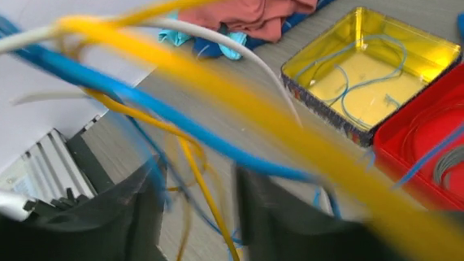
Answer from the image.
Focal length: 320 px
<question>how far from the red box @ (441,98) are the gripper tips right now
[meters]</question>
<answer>About 0.414m from the red box @ (441,98).</answer>
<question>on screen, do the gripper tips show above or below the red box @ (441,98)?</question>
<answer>The gripper tips appear below the red box @ (441,98) in the photo.</answer>
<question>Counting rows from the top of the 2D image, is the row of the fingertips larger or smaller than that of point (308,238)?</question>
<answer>The row number is smaller for the fingertips.</answer>
